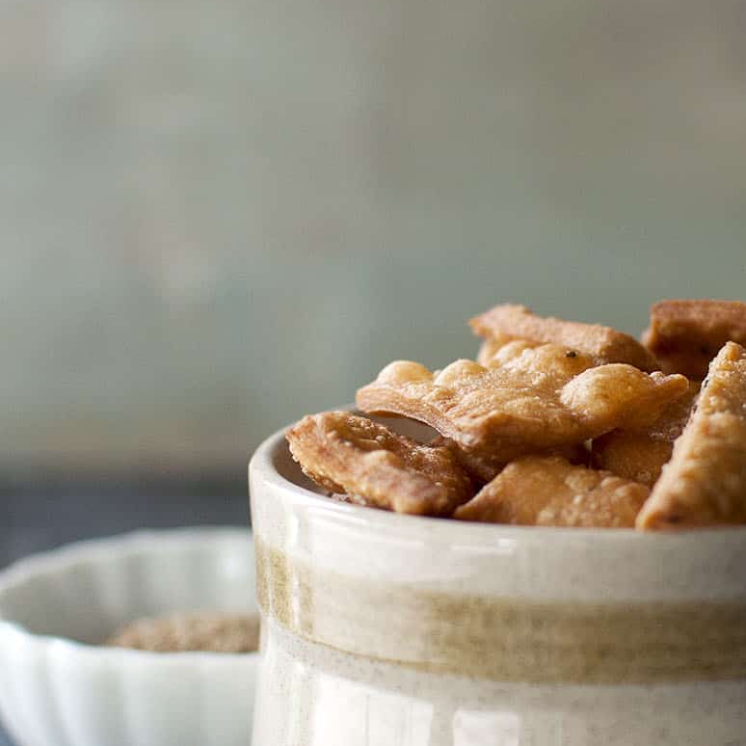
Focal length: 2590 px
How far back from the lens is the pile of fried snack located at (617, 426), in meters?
Around 0.404 meters.
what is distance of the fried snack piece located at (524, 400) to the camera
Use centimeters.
Maybe 40.0 centimeters.
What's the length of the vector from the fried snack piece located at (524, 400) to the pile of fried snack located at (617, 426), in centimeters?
Around 1.5 centimeters, point to point.
